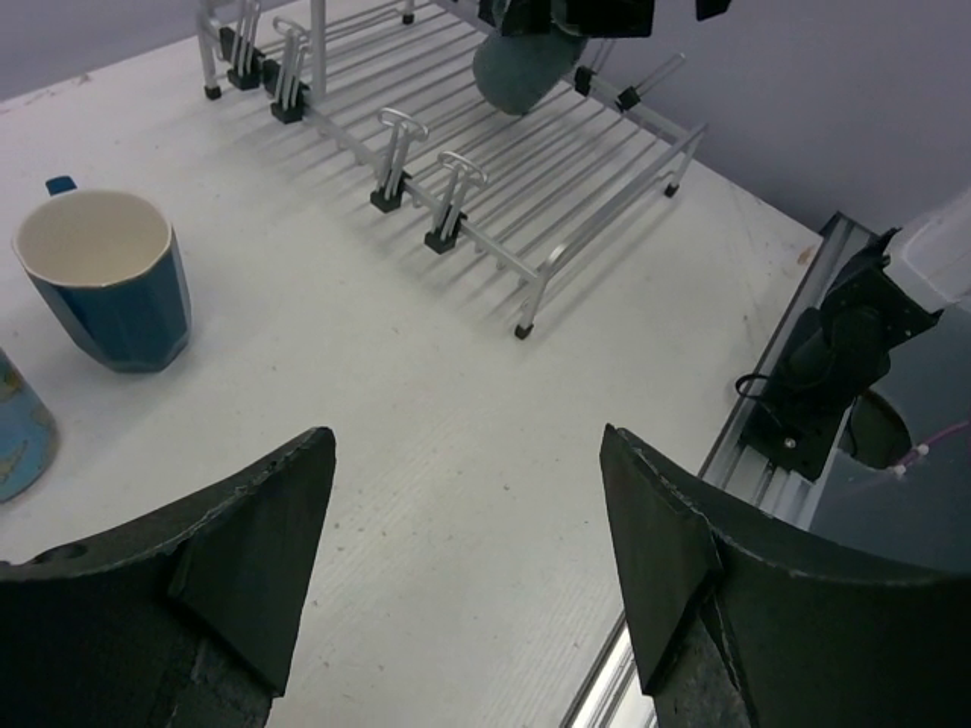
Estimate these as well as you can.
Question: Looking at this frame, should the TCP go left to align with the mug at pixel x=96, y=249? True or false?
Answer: True.

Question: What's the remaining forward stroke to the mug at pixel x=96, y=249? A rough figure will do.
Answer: About 21cm.

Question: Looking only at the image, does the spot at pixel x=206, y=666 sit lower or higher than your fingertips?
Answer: Lower.

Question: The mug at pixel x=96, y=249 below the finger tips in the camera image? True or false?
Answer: False.

